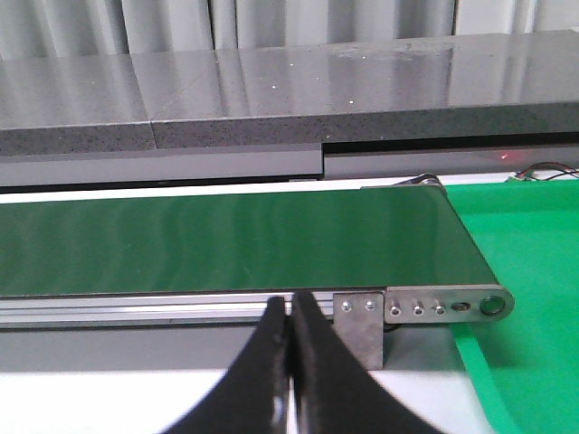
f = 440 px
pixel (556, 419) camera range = 10.8 inches
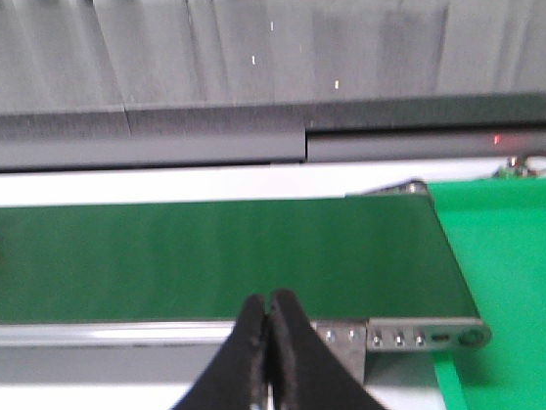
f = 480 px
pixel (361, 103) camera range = 22.6 inches
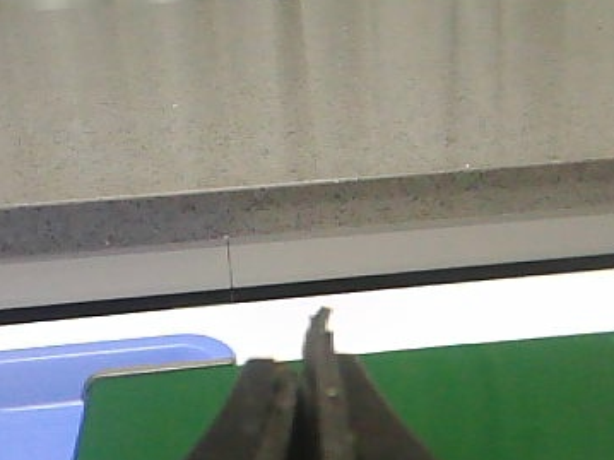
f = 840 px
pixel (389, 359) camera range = 17.5 inches
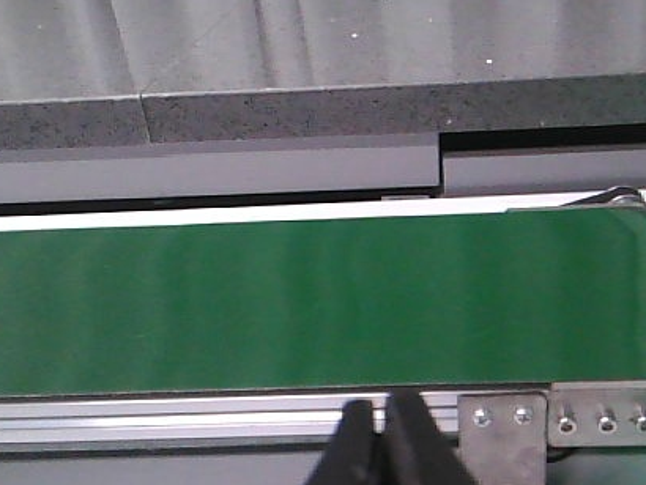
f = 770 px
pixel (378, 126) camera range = 22.8 inches
